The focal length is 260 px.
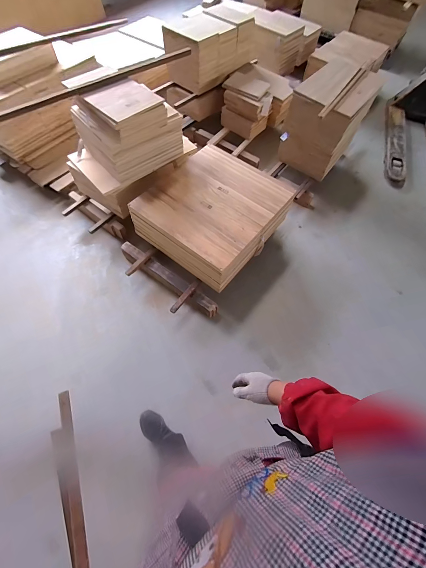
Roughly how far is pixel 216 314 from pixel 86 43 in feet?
7.74

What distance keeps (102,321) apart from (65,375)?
0.32 metres

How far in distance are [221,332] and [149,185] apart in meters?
0.94

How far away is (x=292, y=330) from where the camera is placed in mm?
1442

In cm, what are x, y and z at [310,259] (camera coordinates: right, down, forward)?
(71.3, -17.7, 188.1)

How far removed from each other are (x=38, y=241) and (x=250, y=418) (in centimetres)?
169.7

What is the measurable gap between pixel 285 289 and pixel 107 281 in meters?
1.10

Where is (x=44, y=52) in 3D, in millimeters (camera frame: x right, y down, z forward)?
(-1136, -1564, 1735)

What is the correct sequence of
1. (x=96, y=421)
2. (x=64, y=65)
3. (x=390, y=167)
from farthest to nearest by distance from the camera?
(x=390, y=167) > (x=64, y=65) > (x=96, y=421)

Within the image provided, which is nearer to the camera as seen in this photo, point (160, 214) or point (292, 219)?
point (160, 214)

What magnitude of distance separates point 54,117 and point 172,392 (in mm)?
2074

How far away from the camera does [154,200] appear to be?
4.572 feet

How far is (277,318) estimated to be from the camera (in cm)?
148.3

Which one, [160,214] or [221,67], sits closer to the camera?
[160,214]

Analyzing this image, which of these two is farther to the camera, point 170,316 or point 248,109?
point 248,109

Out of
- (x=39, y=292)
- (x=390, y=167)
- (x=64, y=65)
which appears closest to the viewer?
(x=39, y=292)

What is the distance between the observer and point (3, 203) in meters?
1.81

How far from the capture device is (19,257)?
1.65 meters

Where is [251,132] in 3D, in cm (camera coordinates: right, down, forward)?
(30.2, -119.7, 203.3)

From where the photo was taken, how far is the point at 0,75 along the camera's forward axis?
5.174 feet

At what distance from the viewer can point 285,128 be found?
5.874 ft

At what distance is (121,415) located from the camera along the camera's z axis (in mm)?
1278

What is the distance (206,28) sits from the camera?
176.8cm
